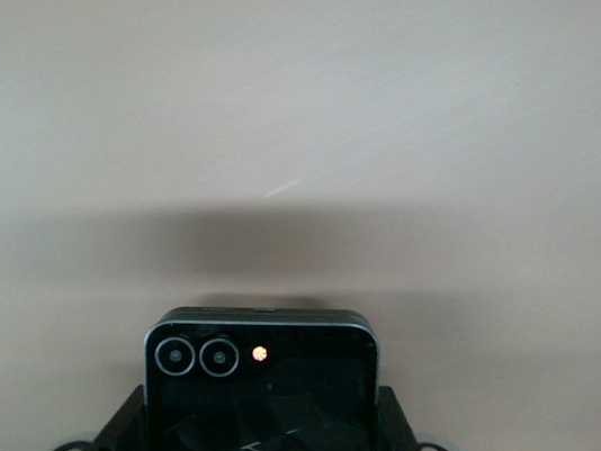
Work out which of the spot at <128, 162> and the squarish phone at <262, 407> is closer to the camera.
Answer:
the squarish phone at <262, 407>
am i right that the spot at <81, 213> is further from camera than the spot at <337, 355>
Yes or no?
Answer:
yes
From this vantage point, how far off is the spot at <173, 8>? Give it in millimetres.
Answer:
171 millimetres
Where along the depth axis is the spot at <248, 131>, counting from the camera? Give it in millimetres.
Answer:
177 millimetres
Depth to the spot at <577, 106>, please. Give it in millimetres.
Answer:
175 millimetres
